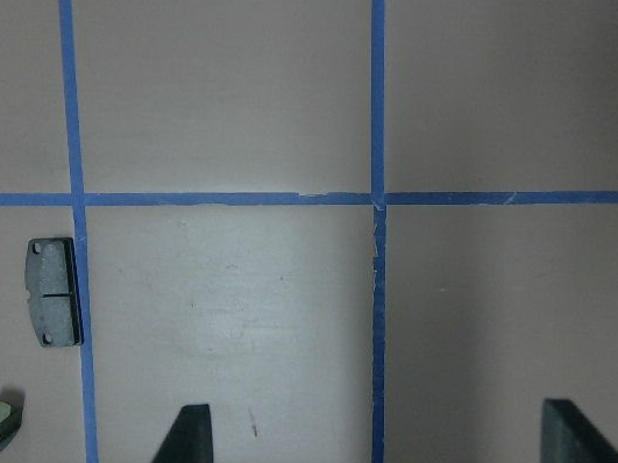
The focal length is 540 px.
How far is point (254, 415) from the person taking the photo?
45.7 cm

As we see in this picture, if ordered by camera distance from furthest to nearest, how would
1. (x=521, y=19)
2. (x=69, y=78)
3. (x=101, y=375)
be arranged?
(x=101, y=375) → (x=69, y=78) → (x=521, y=19)

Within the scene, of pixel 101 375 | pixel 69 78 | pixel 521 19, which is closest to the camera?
pixel 521 19

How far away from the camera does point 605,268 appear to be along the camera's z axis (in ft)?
1.389

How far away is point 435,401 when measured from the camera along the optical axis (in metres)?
0.446

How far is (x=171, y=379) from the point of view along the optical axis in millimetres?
456

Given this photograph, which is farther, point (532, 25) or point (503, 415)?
point (503, 415)

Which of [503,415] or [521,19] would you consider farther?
[503,415]

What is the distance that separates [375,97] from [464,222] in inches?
4.80

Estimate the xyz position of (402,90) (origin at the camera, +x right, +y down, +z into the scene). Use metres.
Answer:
(0.072, -0.110, 0.414)

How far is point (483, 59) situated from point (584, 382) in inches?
10.78

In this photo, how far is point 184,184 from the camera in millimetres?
434

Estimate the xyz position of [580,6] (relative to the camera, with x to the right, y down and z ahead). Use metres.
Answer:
(0.206, -0.171, 0.398)

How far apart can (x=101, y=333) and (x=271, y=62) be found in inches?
10.25

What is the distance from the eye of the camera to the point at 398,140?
419 mm

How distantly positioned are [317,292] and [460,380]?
13.9cm

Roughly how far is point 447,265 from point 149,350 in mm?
254

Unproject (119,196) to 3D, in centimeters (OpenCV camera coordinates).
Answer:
(-15.2, -2.9, 43.8)

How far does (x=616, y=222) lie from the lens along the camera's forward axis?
41.8 centimetres

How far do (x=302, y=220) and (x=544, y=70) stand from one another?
0.723 ft

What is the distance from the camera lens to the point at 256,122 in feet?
1.391

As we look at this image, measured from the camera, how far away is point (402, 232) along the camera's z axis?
0.429 m

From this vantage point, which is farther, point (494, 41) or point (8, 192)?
point (8, 192)
